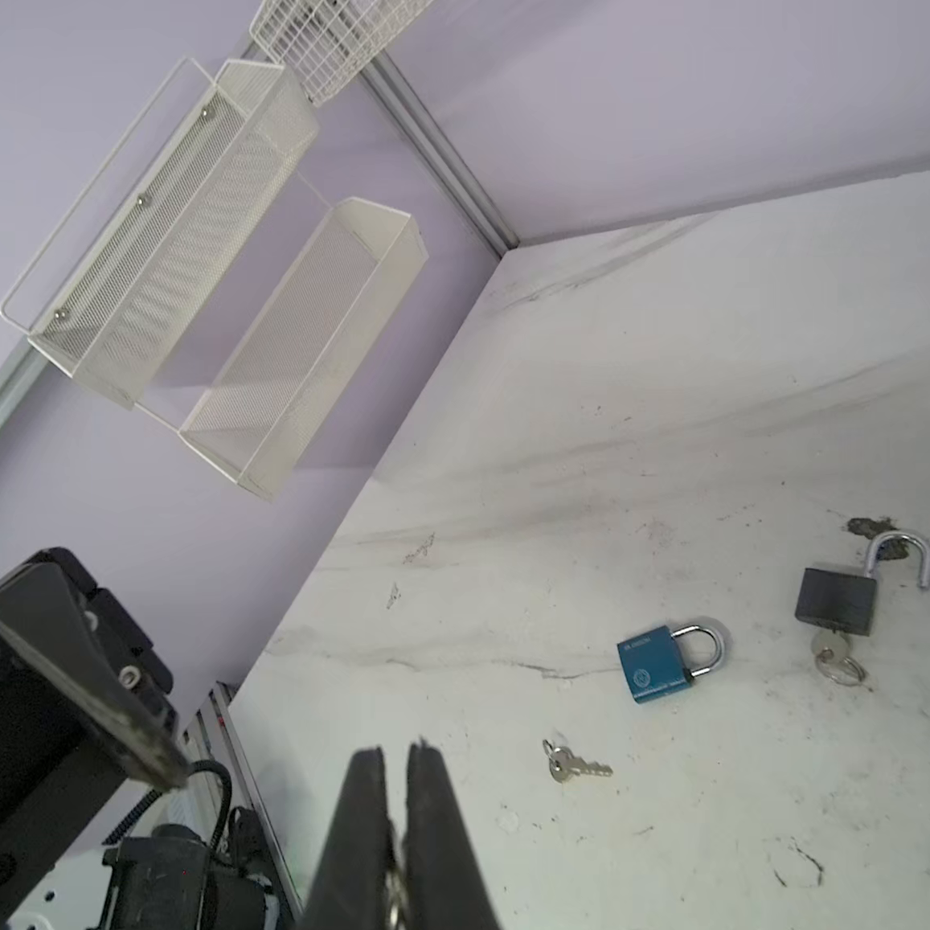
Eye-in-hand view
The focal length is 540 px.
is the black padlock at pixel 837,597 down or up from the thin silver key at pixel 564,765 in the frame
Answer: Up
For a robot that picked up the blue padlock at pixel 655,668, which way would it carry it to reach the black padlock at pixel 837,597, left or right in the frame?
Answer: Right
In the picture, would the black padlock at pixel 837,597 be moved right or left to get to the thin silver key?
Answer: Left
